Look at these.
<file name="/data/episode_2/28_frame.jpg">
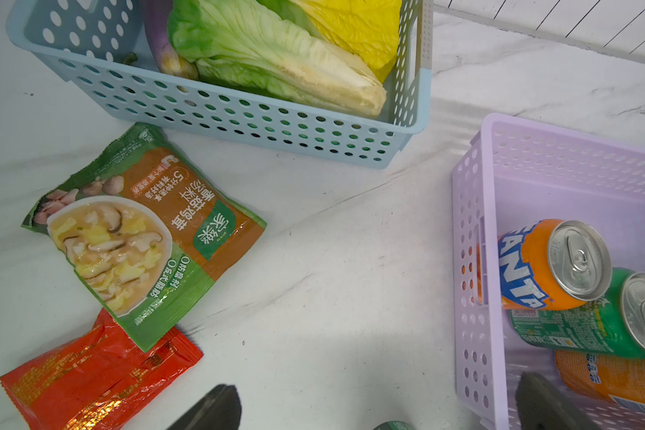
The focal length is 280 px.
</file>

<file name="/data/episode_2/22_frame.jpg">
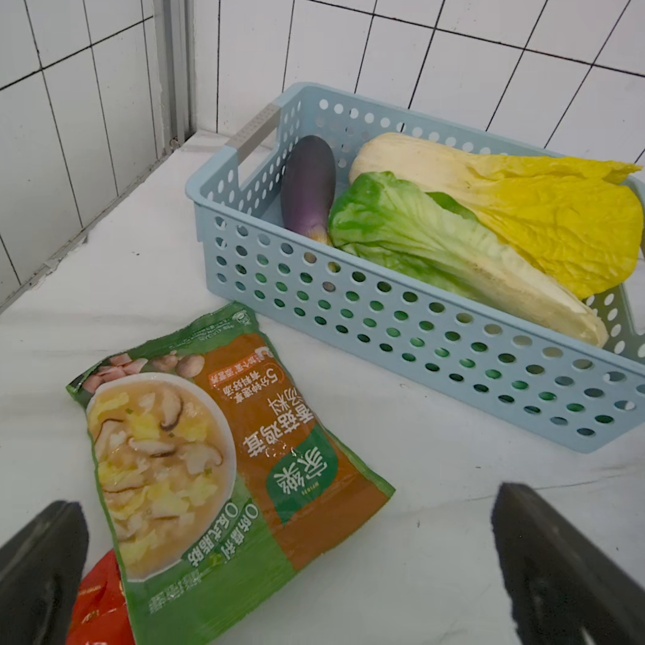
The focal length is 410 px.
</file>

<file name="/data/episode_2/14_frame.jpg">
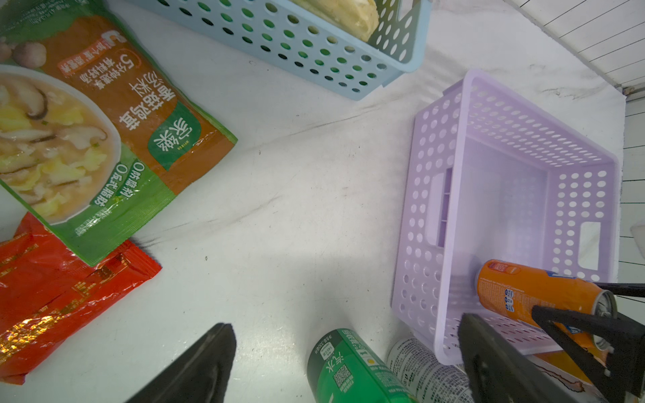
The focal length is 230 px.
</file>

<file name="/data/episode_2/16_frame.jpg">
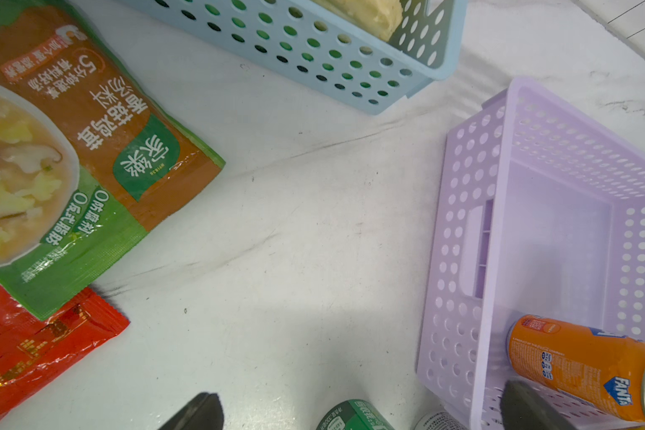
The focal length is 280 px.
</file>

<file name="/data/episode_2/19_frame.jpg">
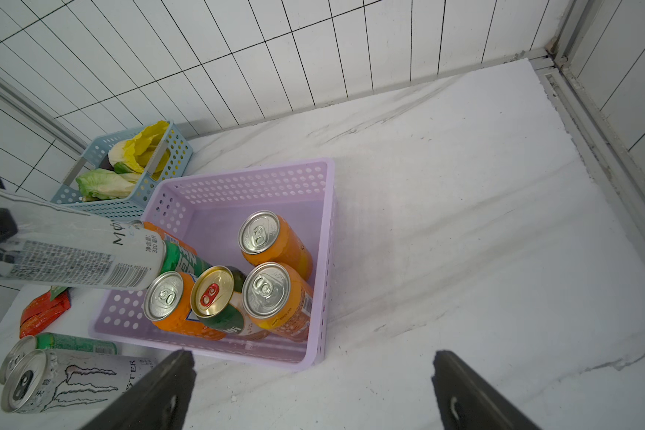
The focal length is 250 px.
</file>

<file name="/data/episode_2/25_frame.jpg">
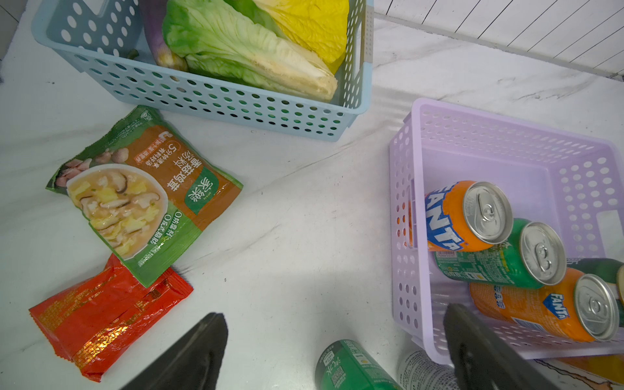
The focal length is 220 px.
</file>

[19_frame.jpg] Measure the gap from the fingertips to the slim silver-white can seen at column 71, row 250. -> 27.2 centimetres
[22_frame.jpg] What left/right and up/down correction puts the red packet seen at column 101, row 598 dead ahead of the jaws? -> left 6.5 centimetres and down 8.9 centimetres
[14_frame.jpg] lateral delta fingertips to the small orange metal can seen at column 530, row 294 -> right 21.1 centimetres
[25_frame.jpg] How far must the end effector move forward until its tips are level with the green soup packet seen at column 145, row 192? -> 13.6 centimetres
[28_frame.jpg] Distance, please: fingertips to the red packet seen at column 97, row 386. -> 21.8 centimetres
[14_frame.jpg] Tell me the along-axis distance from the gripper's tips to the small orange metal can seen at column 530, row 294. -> 11.3 centimetres
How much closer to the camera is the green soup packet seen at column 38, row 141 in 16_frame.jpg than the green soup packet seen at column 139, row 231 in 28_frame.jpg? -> 7.4 centimetres
